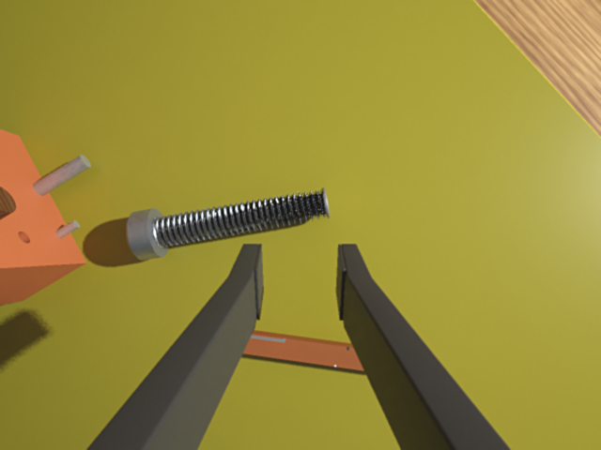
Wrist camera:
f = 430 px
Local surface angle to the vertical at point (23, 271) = 0°
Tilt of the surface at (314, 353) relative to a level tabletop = 0°
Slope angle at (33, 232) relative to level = 90°
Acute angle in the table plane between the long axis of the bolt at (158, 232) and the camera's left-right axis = 10°
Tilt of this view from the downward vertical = 5°
